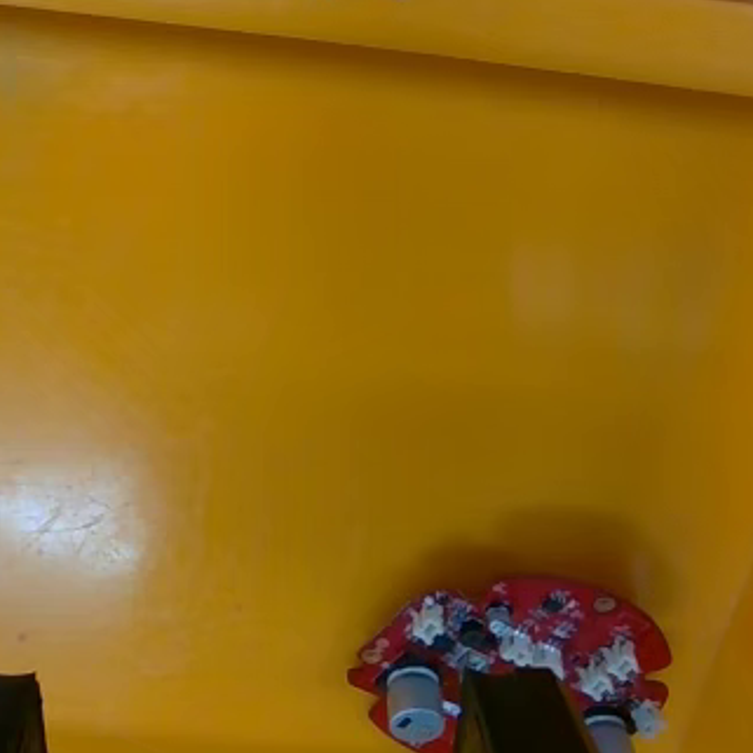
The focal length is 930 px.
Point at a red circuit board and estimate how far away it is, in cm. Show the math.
Position in the image: (526, 634)
Opposite edges: (360, 652), (667, 694)
Span in the image = √((667 - 360)² + (694 - 652)²) = 310 px
Actual span ≈ 9.4 cm
Distance = focal length · actual span / span in the image = 930 · 9.4 / 310 = 28.2 cm
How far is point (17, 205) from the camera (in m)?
0.23
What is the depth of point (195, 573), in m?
0.27
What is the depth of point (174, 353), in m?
0.24
